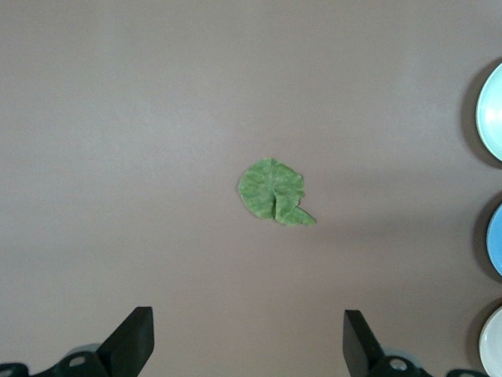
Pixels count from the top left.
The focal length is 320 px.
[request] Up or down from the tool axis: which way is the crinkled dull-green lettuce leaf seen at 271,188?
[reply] up
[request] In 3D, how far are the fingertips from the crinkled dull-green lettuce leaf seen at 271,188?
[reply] 427mm
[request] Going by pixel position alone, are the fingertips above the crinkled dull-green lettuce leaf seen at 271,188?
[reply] no
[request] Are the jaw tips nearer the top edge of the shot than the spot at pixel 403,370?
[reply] yes
